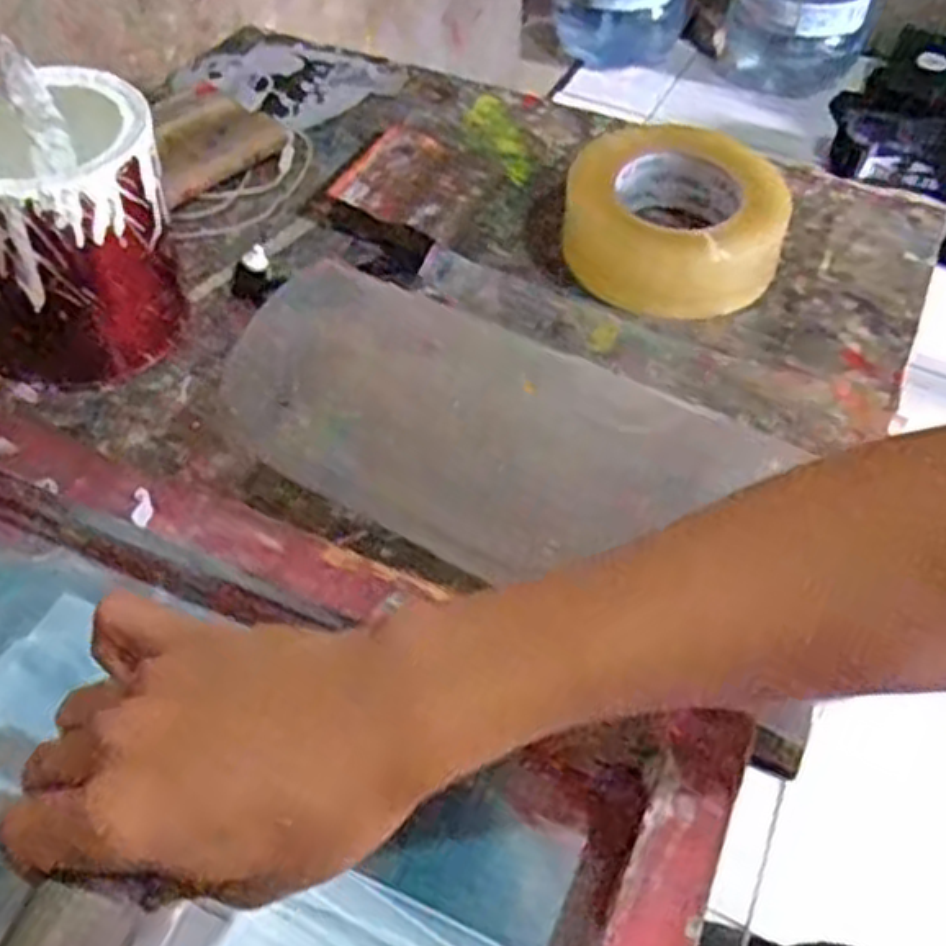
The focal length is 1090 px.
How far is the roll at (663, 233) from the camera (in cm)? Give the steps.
Edge pixels: (561, 221), (790, 221)
True size ≈ 14.1 cm
Apparent size = 790 - 561 = 229 px
Distance from the camera = focal length * true size / apparent size = 1090 * 14.1 / 229 = 67.1 cm
